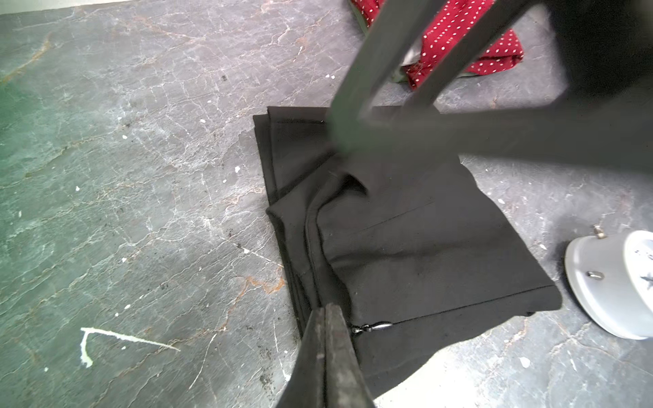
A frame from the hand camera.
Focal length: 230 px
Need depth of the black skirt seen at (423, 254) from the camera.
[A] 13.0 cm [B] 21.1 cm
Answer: [B]
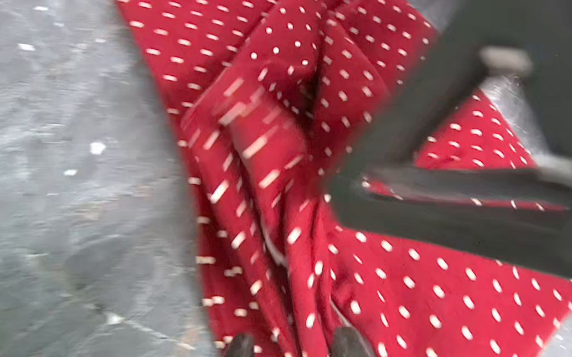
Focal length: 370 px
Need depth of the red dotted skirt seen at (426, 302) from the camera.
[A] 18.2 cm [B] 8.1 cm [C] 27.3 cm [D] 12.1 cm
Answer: [A]
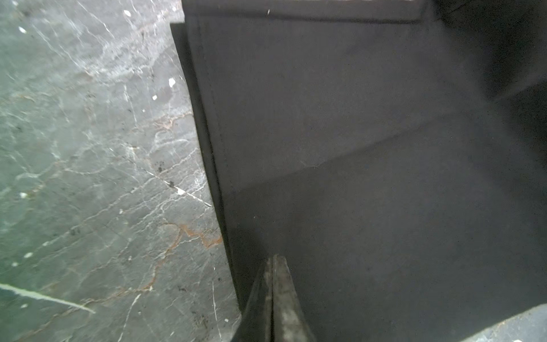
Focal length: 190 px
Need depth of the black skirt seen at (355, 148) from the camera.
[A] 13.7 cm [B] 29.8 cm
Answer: [A]
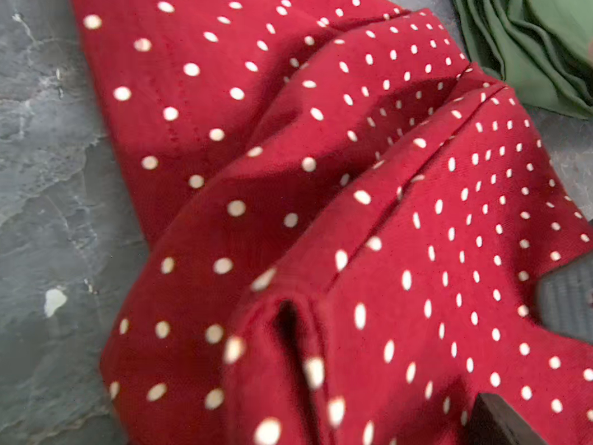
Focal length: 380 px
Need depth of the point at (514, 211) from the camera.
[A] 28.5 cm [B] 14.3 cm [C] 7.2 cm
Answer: [B]
